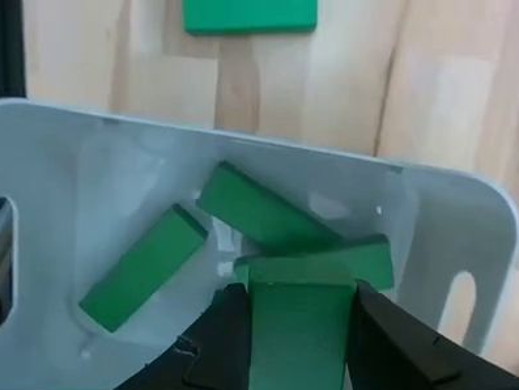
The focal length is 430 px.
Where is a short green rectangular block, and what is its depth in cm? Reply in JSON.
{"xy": [234, 198], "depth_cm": 20.6}
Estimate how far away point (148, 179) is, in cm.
21.9
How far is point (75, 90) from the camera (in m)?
0.212
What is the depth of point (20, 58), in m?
0.210
